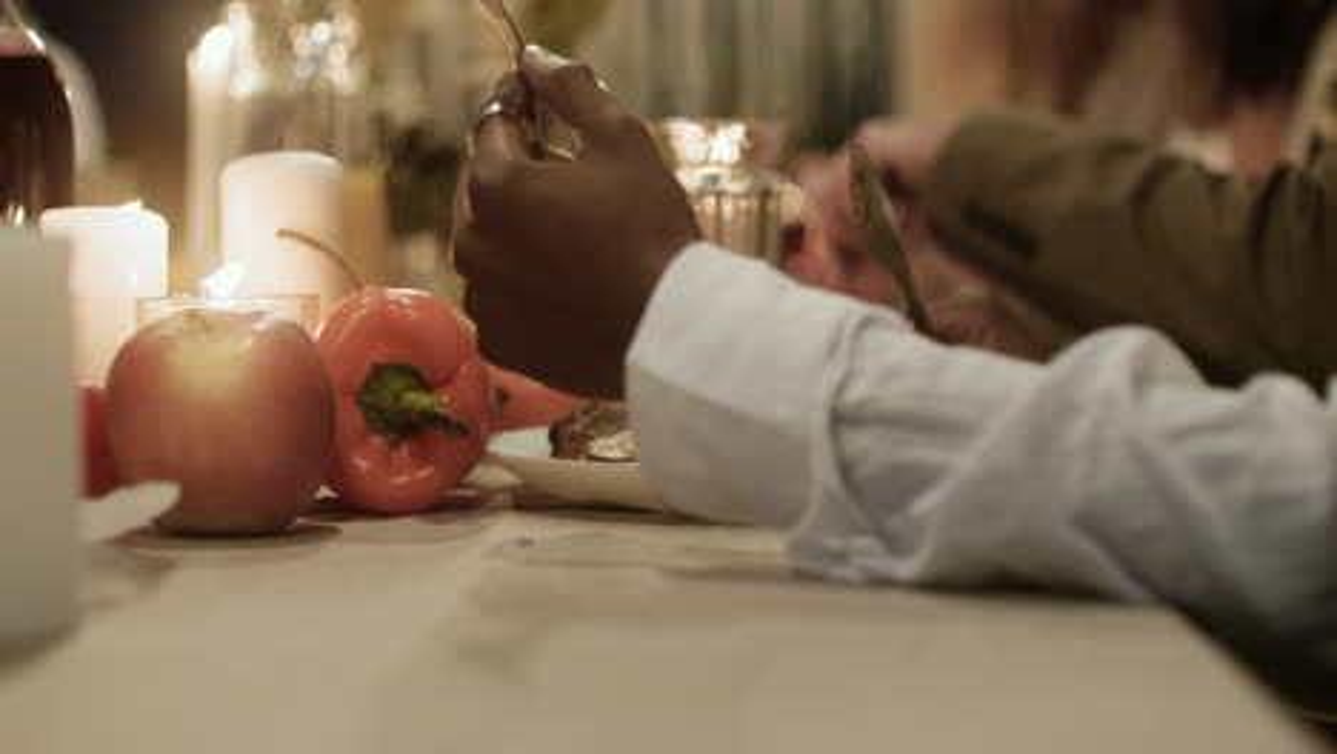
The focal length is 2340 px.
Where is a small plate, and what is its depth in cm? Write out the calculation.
Pixel: (572, 472)
Opposite edges: (492, 446), (667, 509)
Apparent span = sqrt((667 - 492)^2 + (509 - 446)^2) = 186 px
Physical span: about 7.7 cm
Depth = focal length * physical span / apparent span = 2340 * 7.7 / 186 = 96.9 cm
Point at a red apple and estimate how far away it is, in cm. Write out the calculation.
Pixel: (224, 421)
Opposite edges: (141, 332), (307, 506)
Apparent span = sqrt((307 - 141)^2 + (506 - 332)^2) = 240 px
Physical span: about 9.3 cm
Depth = focal length * physical span / apparent span = 2340 * 9.3 / 240 = 90.7 cm
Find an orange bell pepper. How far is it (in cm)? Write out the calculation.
Pixel: (404, 398)
Opposite edges: (398, 292), (409, 512)
Apparent span = sqrt((409 - 398)^2 + (512 - 292)^2) = 220 px
Physical span: about 9.3 cm
Depth = focal length * physical span / apparent span = 2340 * 9.3 / 220 = 98.9 cm
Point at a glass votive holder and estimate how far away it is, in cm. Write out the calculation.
Pixel: (232, 304)
Opposite edges: (135, 307), (318, 307)
Apparent span = 318 - 135 = 183 px
Physical span: about 8.0 cm
Depth = focal length * physical span / apparent span = 2340 * 8.0 / 183 = 102.3 cm
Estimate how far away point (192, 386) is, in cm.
89.8
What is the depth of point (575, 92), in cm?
89.2
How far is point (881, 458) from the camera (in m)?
0.804
